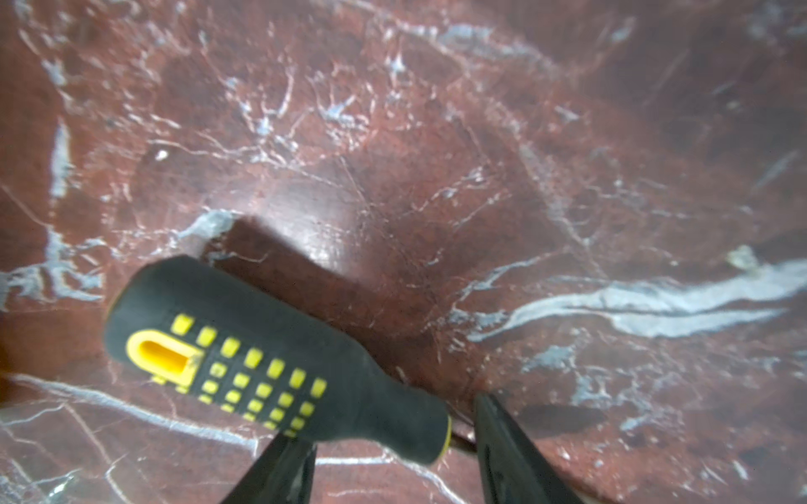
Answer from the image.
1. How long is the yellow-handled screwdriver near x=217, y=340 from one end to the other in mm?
93 mm
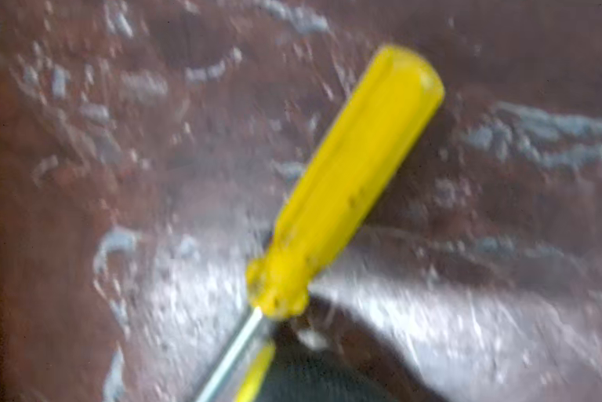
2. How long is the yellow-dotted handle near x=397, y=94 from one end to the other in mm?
69 mm
